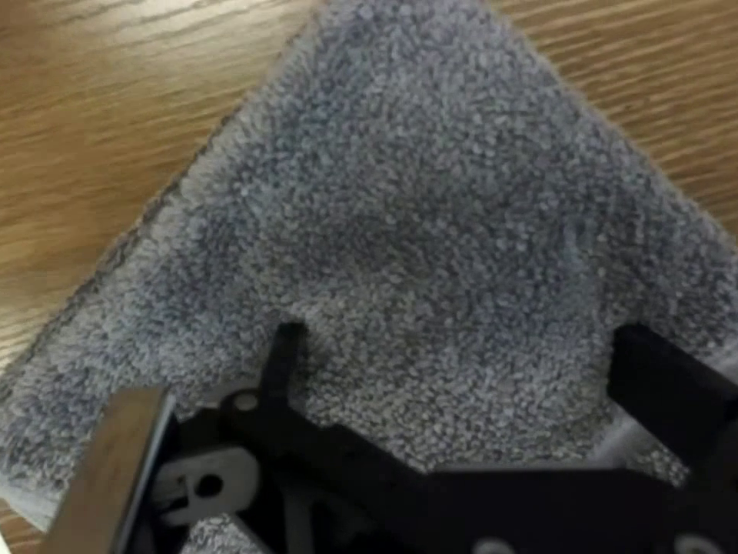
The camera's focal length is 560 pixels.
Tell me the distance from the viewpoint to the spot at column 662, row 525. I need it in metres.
0.073 meters
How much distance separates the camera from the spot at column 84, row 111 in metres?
0.148 meters
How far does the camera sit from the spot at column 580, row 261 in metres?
0.153 meters
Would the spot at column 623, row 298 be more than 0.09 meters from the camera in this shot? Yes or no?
yes
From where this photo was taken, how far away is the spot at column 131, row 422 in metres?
0.103 meters
